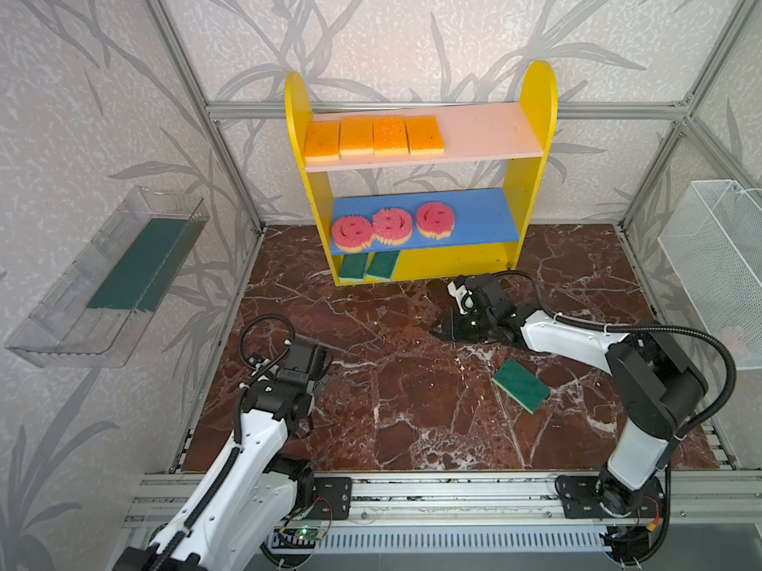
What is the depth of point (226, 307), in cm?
109.7
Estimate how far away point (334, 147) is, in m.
0.780
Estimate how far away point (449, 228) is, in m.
0.992
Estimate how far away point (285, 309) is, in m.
1.036
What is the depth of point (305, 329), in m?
1.000
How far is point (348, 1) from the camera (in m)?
0.803
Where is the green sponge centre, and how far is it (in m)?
(380, 265), 1.097 m
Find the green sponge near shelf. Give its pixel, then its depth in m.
(352, 267), 1.092 m
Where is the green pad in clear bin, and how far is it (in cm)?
(165, 245), 68.3 cm
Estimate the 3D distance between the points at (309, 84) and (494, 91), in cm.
45.0
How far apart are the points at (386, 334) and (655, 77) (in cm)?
90.7
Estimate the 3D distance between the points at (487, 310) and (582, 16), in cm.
66.1
